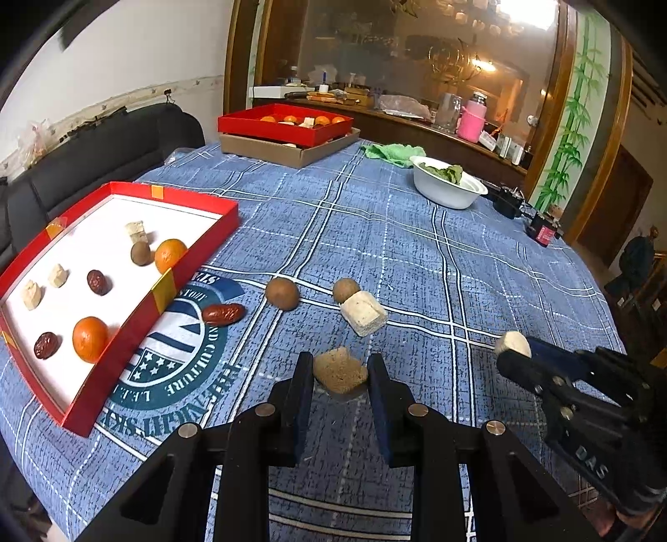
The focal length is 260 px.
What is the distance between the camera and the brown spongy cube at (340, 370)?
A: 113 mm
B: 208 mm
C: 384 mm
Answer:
A
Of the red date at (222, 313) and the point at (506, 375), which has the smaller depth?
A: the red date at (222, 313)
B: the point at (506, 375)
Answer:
B
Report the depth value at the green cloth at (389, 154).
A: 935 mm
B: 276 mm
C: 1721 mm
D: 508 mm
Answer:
D
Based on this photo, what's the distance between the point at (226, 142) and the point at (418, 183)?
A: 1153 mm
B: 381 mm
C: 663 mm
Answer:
B
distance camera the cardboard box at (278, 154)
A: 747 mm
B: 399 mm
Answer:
B
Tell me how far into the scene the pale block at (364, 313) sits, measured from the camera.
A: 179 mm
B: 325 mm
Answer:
A
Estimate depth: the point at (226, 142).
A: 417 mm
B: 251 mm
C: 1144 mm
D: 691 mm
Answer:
A
